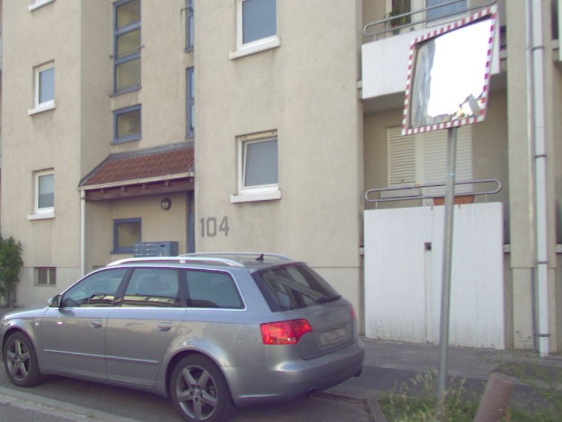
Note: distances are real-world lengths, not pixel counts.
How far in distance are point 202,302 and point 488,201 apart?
661 centimetres

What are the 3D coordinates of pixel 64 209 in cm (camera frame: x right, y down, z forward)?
(-536, -4, 1450)

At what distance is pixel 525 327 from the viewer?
29.8 ft

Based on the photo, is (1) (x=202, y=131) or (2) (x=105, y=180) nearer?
(1) (x=202, y=131)

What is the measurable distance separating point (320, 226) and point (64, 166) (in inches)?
285

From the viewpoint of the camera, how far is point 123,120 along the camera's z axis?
15.8 m

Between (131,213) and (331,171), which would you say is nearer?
(331,171)

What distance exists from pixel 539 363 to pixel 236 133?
20.8 ft

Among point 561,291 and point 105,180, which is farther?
point 105,180

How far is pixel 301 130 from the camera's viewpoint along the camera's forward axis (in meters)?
11.1

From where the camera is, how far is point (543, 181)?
9032mm

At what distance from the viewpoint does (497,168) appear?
34.9ft

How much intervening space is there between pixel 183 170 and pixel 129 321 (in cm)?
745

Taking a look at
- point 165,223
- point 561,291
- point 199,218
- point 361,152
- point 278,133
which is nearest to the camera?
point 561,291

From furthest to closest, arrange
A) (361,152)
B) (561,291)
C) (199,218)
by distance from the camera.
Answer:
(199,218)
(361,152)
(561,291)

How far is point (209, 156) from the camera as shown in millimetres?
12148

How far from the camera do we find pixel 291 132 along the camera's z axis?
36.8 feet

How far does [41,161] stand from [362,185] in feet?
28.9

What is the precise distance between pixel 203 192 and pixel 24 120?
664cm

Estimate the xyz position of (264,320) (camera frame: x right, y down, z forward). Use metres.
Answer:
(-0.13, 0.86, 4.92)

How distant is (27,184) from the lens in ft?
50.4

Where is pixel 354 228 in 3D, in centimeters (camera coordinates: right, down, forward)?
(118, 28, 1049)

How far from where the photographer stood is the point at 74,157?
1440cm
